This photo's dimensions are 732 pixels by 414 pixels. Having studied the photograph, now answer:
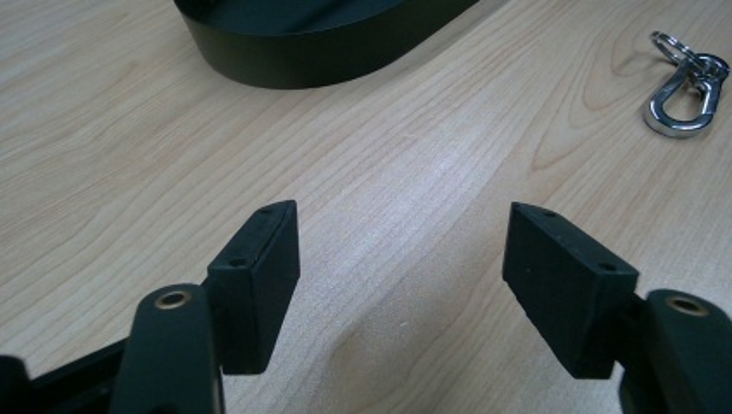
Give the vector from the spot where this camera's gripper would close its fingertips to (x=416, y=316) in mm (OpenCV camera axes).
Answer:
(7, 29, 12)

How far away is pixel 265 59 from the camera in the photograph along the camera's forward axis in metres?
0.183

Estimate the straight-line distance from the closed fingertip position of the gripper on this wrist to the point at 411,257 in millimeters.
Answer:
27

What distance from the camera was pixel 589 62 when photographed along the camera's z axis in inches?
7.32

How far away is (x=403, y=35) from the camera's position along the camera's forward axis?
19.4cm

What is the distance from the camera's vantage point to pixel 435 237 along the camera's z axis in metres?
0.141

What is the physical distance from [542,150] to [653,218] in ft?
0.153

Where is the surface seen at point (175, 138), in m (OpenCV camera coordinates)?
(-0.094, -0.034, 0.183)

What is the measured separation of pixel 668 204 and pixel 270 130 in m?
0.169

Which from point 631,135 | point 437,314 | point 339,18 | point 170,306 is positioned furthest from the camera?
point 339,18

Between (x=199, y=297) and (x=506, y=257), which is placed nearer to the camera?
(x=199, y=297)

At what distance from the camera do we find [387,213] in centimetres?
14.9

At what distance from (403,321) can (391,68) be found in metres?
0.134

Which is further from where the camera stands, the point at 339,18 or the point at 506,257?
the point at 339,18

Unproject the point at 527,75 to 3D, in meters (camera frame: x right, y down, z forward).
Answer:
(0.080, -0.066, 0.185)

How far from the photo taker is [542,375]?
0.367 ft

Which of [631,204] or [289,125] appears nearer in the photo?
[631,204]

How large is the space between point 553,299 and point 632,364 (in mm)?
18

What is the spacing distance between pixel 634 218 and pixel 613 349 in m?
0.088

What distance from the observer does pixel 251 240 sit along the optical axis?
0.079 meters

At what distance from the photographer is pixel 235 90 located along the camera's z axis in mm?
199

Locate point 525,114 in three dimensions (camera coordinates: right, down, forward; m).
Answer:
(0.073, -0.042, 0.170)

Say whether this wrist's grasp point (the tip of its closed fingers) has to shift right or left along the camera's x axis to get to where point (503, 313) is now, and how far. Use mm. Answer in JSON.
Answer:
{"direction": "right", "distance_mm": 36}

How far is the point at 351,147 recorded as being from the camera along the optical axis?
170 mm

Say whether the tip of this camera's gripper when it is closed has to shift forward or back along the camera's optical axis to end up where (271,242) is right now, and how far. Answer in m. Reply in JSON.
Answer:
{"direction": "back", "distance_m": 0.033}

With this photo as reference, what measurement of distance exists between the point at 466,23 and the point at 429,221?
0.444ft

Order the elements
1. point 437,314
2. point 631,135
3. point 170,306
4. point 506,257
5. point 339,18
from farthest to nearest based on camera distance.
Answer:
point 339,18, point 631,135, point 437,314, point 506,257, point 170,306
